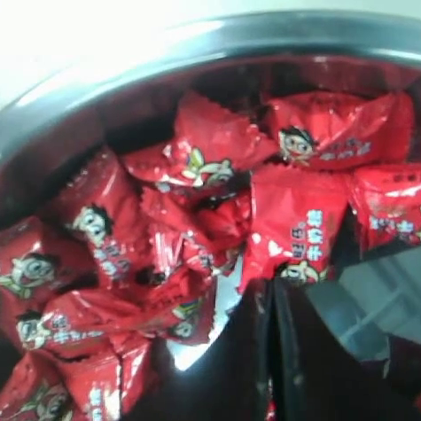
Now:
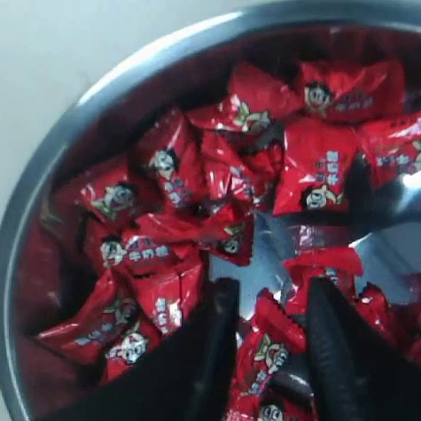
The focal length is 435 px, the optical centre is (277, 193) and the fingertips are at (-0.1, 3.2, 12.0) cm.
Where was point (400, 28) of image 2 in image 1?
[410, 63]
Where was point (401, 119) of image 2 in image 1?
[407, 172]
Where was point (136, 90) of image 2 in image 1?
[53, 129]
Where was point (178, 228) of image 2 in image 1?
[112, 310]
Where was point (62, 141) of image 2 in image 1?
out of view
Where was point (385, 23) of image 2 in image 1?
[389, 54]
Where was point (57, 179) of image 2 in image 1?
out of view
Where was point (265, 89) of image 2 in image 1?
[224, 132]
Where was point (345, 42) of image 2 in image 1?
[336, 72]
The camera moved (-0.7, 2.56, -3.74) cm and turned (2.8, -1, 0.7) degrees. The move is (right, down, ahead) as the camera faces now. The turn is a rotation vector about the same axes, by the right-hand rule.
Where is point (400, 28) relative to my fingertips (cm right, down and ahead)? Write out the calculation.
Same point in image 1: (410, 63)
Lens distortion: small
With the camera's turn undone = (410, 63) rotated by (-2.8, 1, -0.7) degrees = (415, 84)
Parallax in y = 84 - 28 = 56 px
Pixels from centre = 84 - 193 = -109 px
Depth = (focal length * move down - pixels from centre * move ahead) / parallax = (435 * 2.56 - (-109) * (-3.74)) / 56 = (1113.6 - 407.66) / 56 = 705.94 / 56 = 12.6 cm
Right of the camera = (x - centre x) * depth / focal length = (400 - 277) * 12.6 / 435 = 3.6 cm
Down from the camera = (y - centre y) * depth / focal length = (28 - 193) * 12.6 / 435 = -4.8 cm
Offset = (right, down, depth) - fingertips = (3.6, -4.8, 12.6) - (-0.1, 3.2, 12.0) = (3.7, -8.0, 0.6) cm
Would the fingertips close on that exact spot? no
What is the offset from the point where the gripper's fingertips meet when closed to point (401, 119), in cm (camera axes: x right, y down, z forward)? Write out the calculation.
Same point in image 1: (407, 172)
Lens distortion: small
With the camera's turn undone = (407, 172) rotated by (-2.8, 1, -0.7) degrees = (415, 192)
Parallax in y = 192 - 119 = 73 px
Pixels from centre = 192 - 193 = -1 px
Depth = (focal length * move down - pixels from centre * move ahead) / parallax = (435 * 2.56 - (-1) * (-3.74)) / 73 = (1113.6 - 3.74) / 73 = 1109.86 / 73 = 15.2 cm
Right of the camera = (x - centre x) * depth / focal length = (401 - 277) * 15.2 / 435 = 4.3 cm
Down from the camera = (y - centre y) * depth / focal length = (119 - 193) * 15.2 / 435 = -2.6 cm
Offset = (right, down, depth) - fingertips = (4.3, -2.6, 15.2) - (-0.1, 3.2, 12.0) = (4.4, -5.8, 3.2) cm
Would the fingertips close on that exact spot? no
